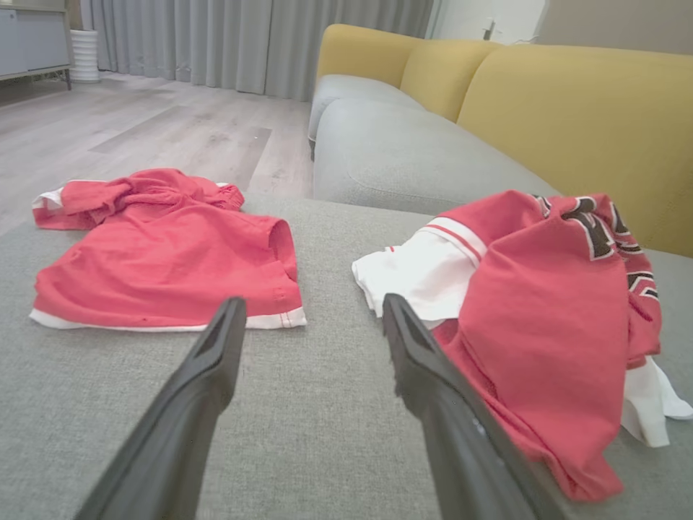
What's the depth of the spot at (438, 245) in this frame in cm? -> That's 28 centimeters.
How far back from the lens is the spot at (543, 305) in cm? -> Its depth is about 22 centimeters.
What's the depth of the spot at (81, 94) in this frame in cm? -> Maybe 233 centimeters.
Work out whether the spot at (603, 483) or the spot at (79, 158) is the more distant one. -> I think the spot at (79, 158).
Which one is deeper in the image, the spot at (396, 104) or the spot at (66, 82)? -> My answer is the spot at (66, 82).
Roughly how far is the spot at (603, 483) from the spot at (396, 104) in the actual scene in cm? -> Straight line: 171 centimeters.
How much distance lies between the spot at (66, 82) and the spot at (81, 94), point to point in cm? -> Roughly 43 centimeters in a straight line.
